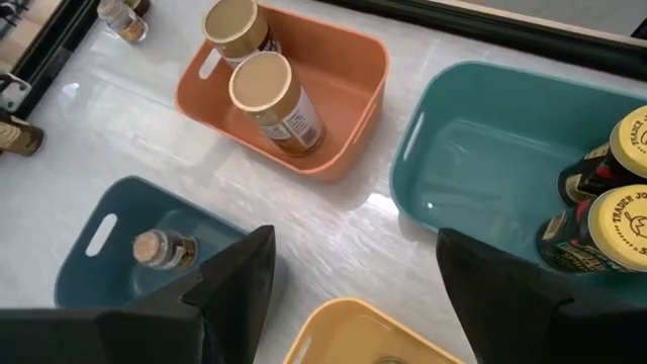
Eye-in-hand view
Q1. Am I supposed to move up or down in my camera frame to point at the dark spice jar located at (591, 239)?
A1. Down

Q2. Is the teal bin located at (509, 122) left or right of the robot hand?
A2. Right

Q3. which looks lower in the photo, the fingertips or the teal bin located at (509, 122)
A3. The fingertips

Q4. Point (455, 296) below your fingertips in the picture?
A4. Yes

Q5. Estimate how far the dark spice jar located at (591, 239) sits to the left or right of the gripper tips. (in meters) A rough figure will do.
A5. Right: 0.15 meters

